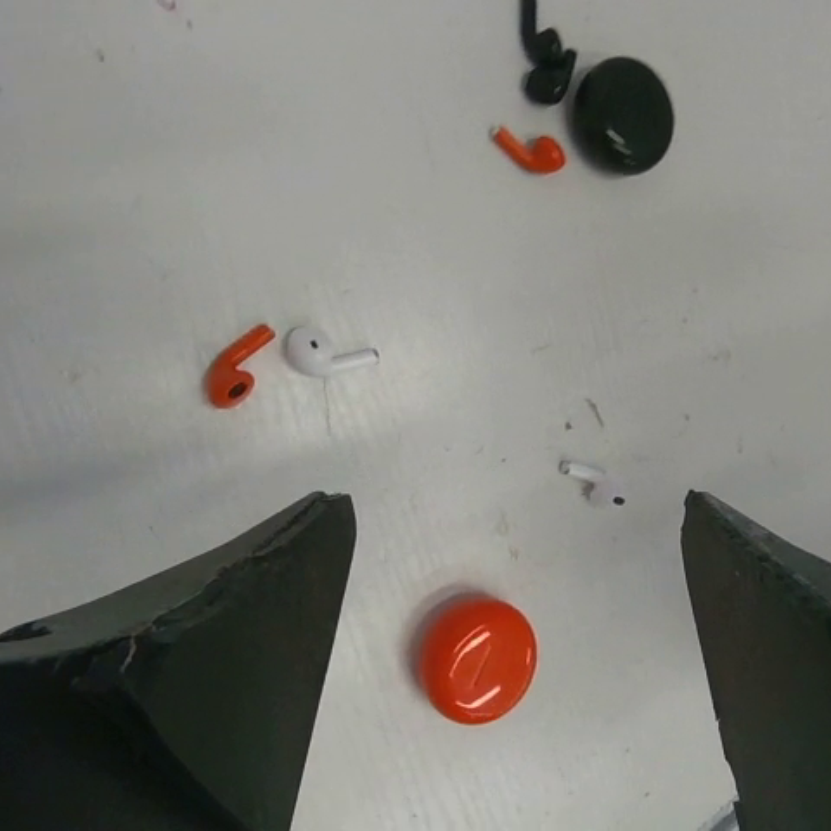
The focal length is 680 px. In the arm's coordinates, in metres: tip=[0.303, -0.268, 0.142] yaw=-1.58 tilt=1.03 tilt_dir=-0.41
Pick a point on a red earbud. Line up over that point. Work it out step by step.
Red earbud: pixel (541, 156)
Going straight down, the gripper lands at: (343, 479)
Gap right in the picture ≈ 0.077 m
Gap up in the picture ≈ 0.133 m
Picture right, in the arm's axes = (cos(yaw), sin(yaw)) = (cos(-1.58), sin(-1.58)) = (-0.009, -1.000)
Picture up, in the arm's axes = (-sin(yaw), cos(yaw)) = (1.000, -0.009)
Move = gap right × picture right + gap up × picture up = 0.077 × (-0.009, -1.000) + 0.133 × (1.000, -0.009) = (0.132, -0.078) m
Goal = tip + move = (0.303, -0.268) + (0.132, -0.078) = (0.435, -0.346) m
Distance to move = √(0.132² + (-0.078)²) = 0.153 m
Lined up to begin with (within 0.02 m)? 0.153 ≥ 0.02, so no
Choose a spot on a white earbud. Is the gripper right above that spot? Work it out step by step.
White earbud: pixel (310, 350)
Going straight down, the gripper lands at: (343, 479)
Gap right in the picture ≈ -0.014 m
Gap up in the picture ≈ 0.046 m
Picture right, in the arm's axes = (cos(yaw), sin(yaw)) = (cos(-1.58), sin(-1.58)) = (-0.009, -1.000)
Picture up, in the arm's axes = (-sin(yaw), cos(yaw)) = (1.000, -0.009)
Move = gap right × picture right + gap up × picture up = -0.014 × (-0.009, -1.000) + 0.046 × (1.000, -0.009) = (0.046, 0.014) m
Goal = tip + move = (0.303, -0.268) + (0.046, 0.014) = (0.349, -0.254) m
Distance to move = √(0.046² + 0.014²) = 0.048 m
Lined up (within 0.02 m)? 0.048 ≥ 0.02, so no
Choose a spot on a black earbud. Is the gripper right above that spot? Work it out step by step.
Black earbud: pixel (549, 82)
Going straight down, the gripper lands at: (343, 479)
Gap right in the picture ≈ 0.079 m
Gap up in the picture ≈ 0.163 m
Picture right, in the arm's axes = (cos(yaw), sin(yaw)) = (cos(-1.58), sin(-1.58)) = (-0.009, -1.000)
Picture up, in the arm's axes = (-sin(yaw), cos(yaw)) = (1.000, -0.009)
Move = gap right × picture right + gap up × picture up = 0.079 × (-0.009, -1.000) + 0.163 × (1.000, -0.009) = (0.162, -0.080) m
Goal = tip + move = (0.303, -0.268) + (0.162, -0.080) = (0.465, -0.348) m
Distance to move = √(0.162² + (-0.080)²) = 0.181 m
Lined up (within 0.02 m)? 0.181 ≥ 0.02, so no
